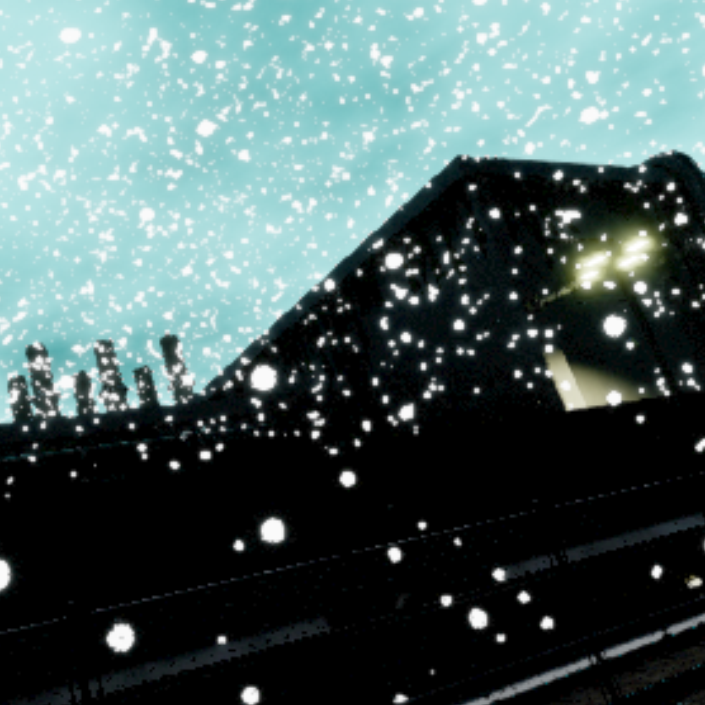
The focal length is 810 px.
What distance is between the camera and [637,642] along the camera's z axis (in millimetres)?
14490

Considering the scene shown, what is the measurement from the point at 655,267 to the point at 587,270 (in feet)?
31.5

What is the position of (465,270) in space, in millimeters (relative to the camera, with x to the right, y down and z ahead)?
(4003, -3207, 32236)

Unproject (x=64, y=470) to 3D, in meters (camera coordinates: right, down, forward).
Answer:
(-10.04, 4.07, 26.89)

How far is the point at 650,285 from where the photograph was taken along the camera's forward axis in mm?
35581

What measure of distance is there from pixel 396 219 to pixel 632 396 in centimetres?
1084

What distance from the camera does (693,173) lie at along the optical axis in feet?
123

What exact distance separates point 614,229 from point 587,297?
476 cm

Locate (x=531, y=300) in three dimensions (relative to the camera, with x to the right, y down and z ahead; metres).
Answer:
(5.95, -1.89, 30.09)

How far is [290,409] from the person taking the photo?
34239 mm

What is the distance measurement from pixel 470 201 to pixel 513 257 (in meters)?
2.62

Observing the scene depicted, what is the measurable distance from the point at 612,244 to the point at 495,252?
7410 mm

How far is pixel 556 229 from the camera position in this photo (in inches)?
1329

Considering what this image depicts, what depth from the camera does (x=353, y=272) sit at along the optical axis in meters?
35.9

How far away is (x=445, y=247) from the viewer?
33.0 m

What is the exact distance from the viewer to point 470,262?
32.1 m

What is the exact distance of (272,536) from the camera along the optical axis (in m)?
4.00
